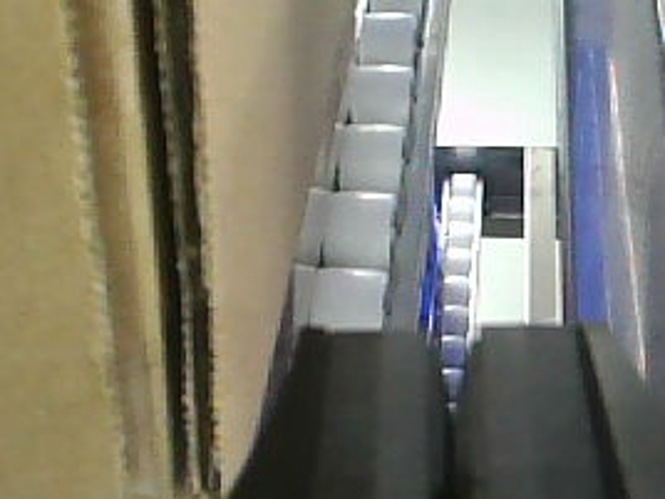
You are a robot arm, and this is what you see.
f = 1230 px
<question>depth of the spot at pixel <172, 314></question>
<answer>172 mm.</answer>
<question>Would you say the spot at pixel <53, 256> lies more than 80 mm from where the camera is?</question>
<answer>Yep.</answer>
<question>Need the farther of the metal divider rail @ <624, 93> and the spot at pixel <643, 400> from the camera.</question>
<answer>The metal divider rail @ <624, 93>.</answer>
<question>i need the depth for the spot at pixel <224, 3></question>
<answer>177 mm.</answer>
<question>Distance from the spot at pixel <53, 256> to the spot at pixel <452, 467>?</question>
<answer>73 mm.</answer>
